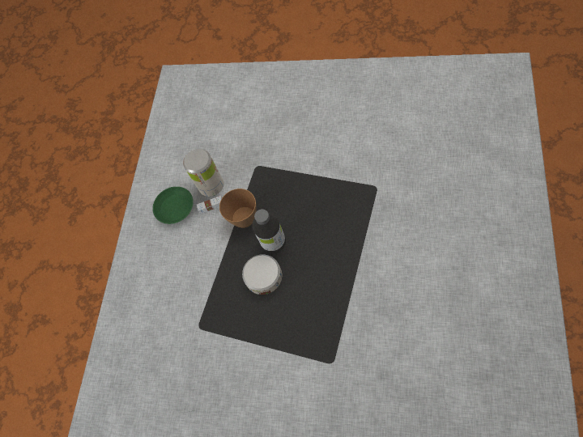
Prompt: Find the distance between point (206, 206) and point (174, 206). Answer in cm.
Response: 9.0 cm

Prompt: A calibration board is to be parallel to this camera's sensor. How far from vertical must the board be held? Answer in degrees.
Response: 63 deg

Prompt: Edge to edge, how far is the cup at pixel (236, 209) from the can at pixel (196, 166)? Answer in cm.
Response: 5.3 cm

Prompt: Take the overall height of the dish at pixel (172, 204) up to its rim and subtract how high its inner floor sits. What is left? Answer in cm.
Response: 1.4 cm

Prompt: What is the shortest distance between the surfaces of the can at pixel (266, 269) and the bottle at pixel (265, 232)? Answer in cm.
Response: 1.6 cm

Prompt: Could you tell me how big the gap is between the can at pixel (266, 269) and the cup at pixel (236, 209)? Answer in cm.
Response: 8.1 cm

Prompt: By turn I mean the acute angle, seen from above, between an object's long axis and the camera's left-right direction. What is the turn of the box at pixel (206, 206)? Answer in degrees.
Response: 18 deg

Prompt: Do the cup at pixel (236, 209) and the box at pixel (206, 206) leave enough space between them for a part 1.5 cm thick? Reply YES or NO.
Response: YES

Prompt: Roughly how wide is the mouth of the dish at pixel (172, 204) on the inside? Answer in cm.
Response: 9.8 cm

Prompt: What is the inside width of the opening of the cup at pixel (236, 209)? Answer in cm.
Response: 8.3 cm

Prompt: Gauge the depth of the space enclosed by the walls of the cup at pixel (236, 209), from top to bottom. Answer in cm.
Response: 6.3 cm

